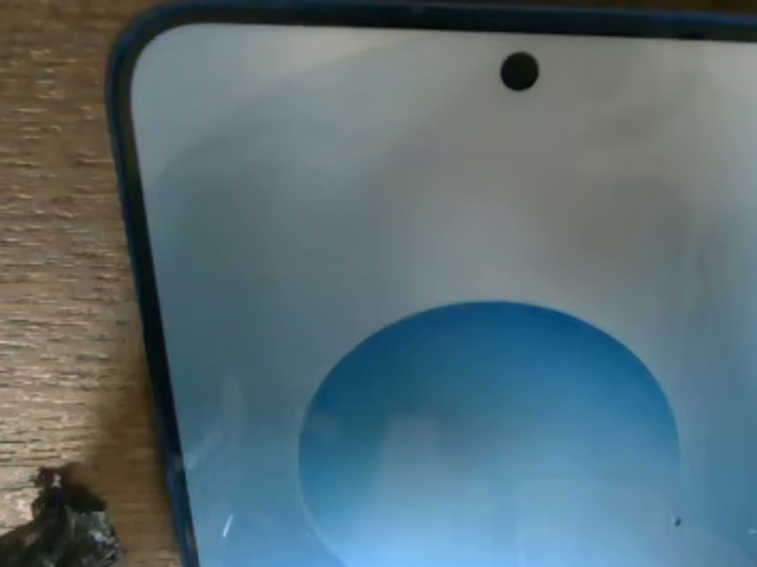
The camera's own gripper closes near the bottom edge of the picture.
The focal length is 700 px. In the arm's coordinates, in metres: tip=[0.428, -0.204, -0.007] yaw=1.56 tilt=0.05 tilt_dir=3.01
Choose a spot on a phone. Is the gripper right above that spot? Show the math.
Phone: at (512, 224)
Spot straight below the gripper: (433, 552)
Error right in the image ~ 0.007 m
Error up in the image ~ 0.048 m
Image right, in the arm's axes = (cos(yaw), sin(yaw)) = (cos(1.56), sin(1.56)) = (0.011, 1.000)
Image up, in the arm's axes = (-sin(yaw), cos(yaw)) = (-1.000, 0.011)
Move = error right * image right + error up * image up = 0.007 * (0.011, 1.000) + 0.048 * (-1.000, 0.011) = (-0.048, 0.008) m
Goal = tip + move = (0.428, -0.204) + (-0.048, 0.008) = (0.380, -0.196) m
Length of the move = sqrt((-0.048)**2 + 0.008**2) = 0.049 m
Lined up (within 0.02 m)? 0.049 >= 0.02, so no
